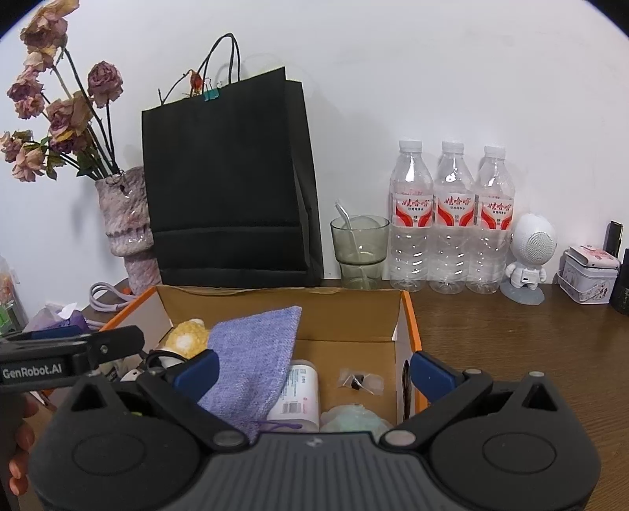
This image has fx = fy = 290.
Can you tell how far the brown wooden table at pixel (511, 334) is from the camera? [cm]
31.5 cm
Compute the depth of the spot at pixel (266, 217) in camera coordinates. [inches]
14.3 in
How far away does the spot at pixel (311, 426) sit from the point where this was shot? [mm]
170 mm
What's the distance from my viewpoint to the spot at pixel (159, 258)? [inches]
16.8 in
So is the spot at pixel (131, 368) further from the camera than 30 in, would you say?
no
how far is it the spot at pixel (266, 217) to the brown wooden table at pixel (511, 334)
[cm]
35.4 cm
